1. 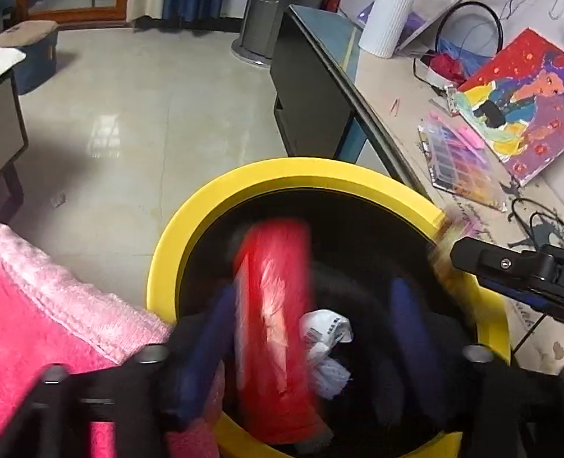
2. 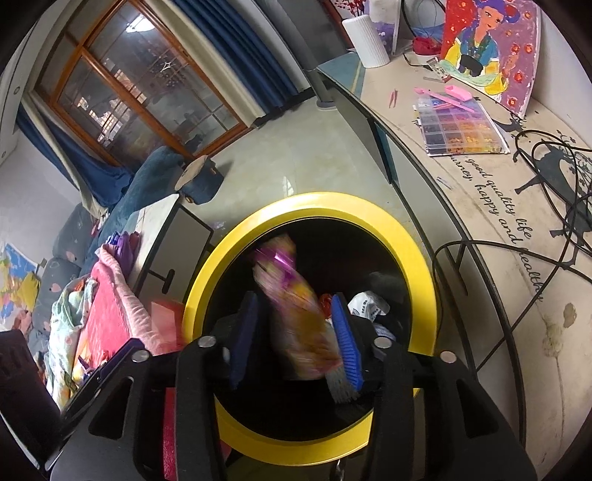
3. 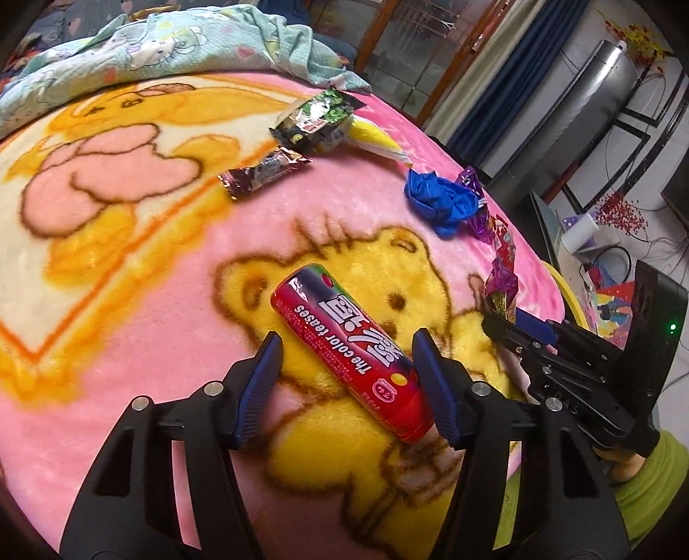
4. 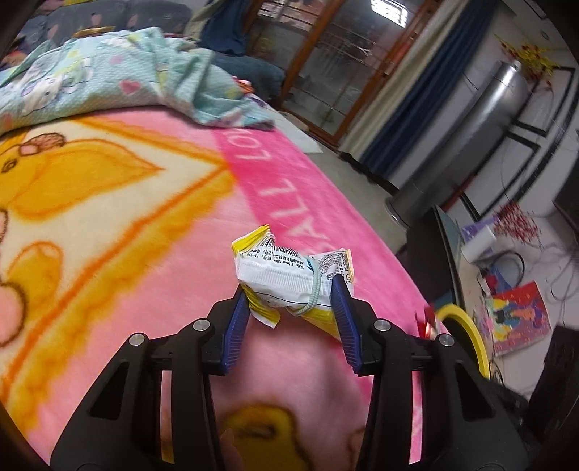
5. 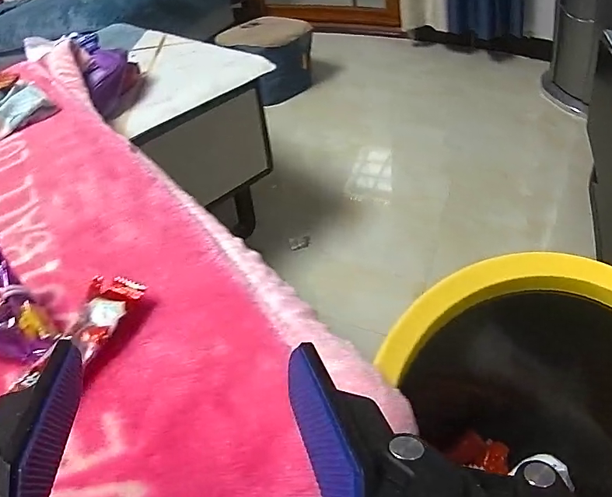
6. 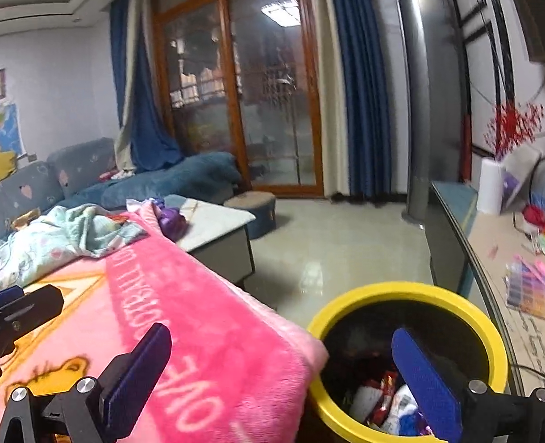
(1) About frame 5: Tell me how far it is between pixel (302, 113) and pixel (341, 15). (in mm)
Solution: 934 mm
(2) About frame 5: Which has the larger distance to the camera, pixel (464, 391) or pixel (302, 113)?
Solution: Pixel (302, 113)
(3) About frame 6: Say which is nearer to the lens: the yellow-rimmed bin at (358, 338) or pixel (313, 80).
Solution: The yellow-rimmed bin at (358, 338)
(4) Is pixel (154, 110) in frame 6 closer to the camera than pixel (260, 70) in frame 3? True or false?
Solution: False
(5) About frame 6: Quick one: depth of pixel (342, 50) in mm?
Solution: 1671 mm
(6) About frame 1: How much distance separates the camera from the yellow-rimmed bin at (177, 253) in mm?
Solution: 224 mm
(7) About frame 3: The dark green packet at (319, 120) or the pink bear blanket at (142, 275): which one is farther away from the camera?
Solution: The dark green packet
